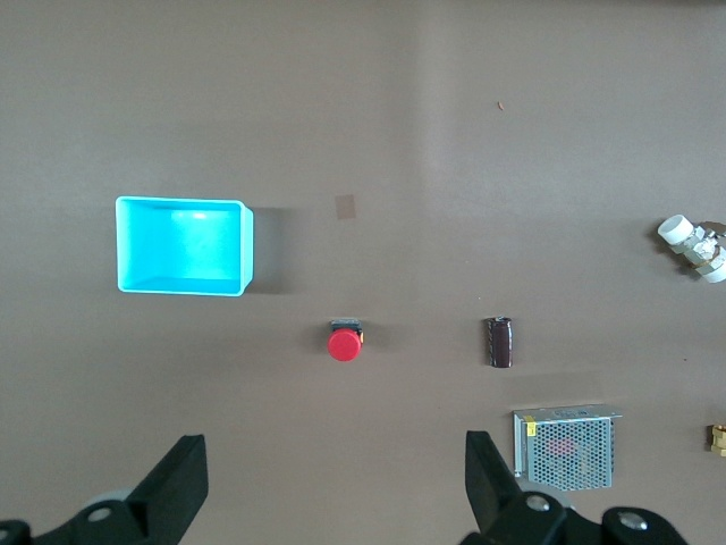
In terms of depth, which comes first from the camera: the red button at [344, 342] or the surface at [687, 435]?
The red button at [344, 342]
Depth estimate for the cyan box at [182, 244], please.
About 22.4in
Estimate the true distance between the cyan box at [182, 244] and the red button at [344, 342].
About 9.9in
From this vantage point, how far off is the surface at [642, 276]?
About 22.7in
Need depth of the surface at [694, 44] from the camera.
About 21.3in
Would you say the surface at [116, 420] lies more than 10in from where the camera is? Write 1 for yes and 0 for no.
1
